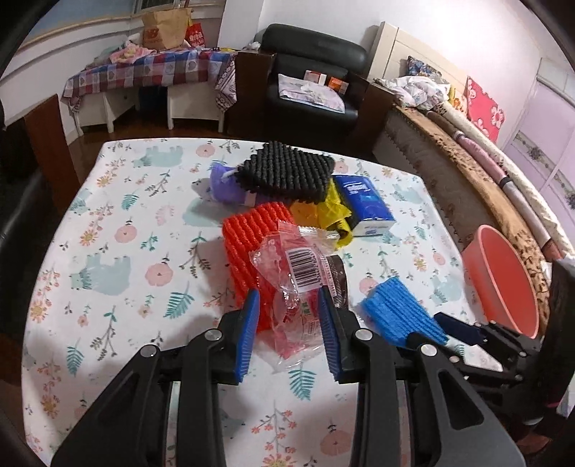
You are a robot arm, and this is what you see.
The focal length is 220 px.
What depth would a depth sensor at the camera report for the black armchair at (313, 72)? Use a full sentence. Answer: The depth of the black armchair at (313, 72) is 1.17 metres.
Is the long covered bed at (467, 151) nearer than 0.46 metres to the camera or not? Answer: no
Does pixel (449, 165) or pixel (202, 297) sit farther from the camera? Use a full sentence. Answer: Looking at pixel (449, 165) and pixel (202, 297), the one further back is pixel (449, 165).
